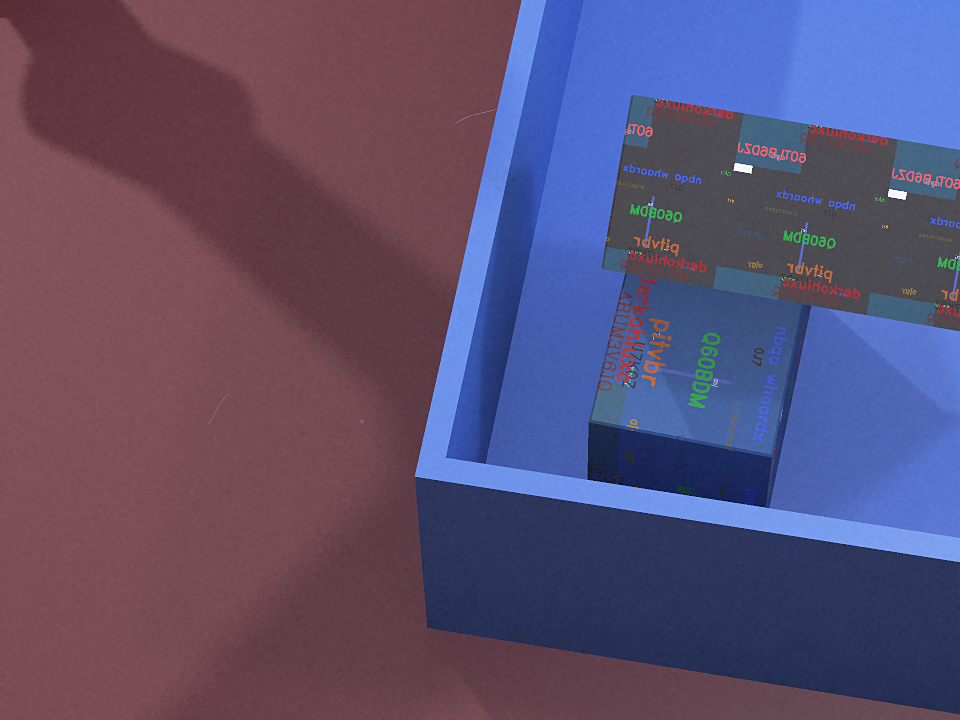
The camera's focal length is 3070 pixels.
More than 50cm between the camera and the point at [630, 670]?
yep
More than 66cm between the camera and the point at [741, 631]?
yep
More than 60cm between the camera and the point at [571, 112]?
yep
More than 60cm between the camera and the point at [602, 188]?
yep
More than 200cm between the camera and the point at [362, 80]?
nope
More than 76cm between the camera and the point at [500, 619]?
yep
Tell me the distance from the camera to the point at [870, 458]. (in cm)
117.4cm
